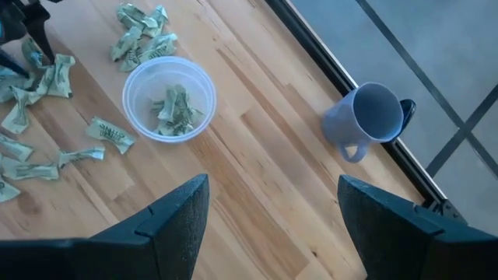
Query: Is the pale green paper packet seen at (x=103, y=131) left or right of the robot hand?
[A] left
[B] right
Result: A
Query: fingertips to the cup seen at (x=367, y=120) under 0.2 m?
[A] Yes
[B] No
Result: B
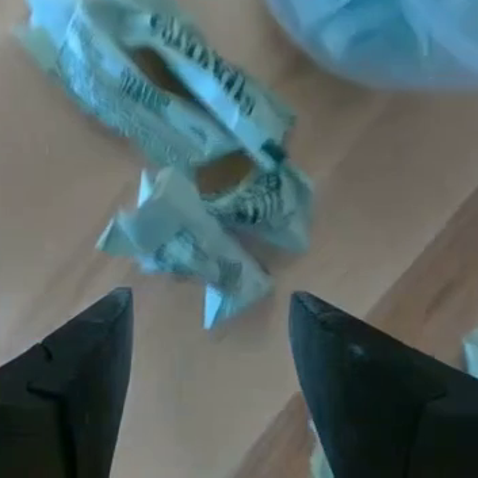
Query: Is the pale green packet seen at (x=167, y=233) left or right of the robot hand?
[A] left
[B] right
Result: A
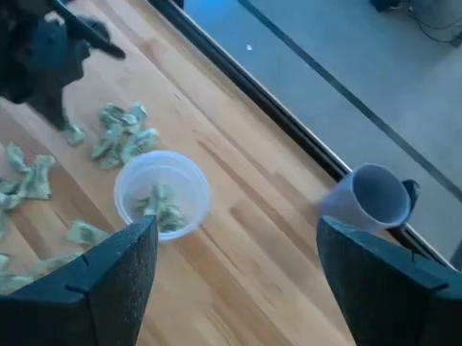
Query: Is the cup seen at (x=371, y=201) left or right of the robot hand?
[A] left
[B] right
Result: B
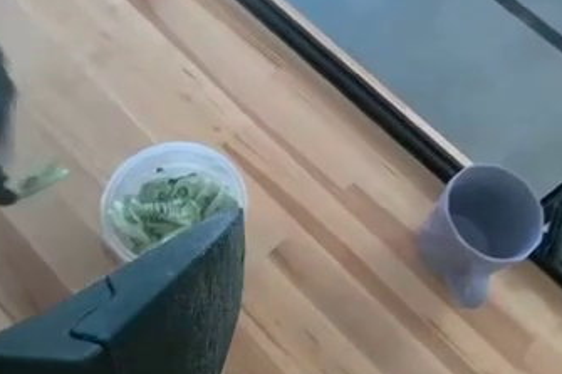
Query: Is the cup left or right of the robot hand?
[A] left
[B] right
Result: B
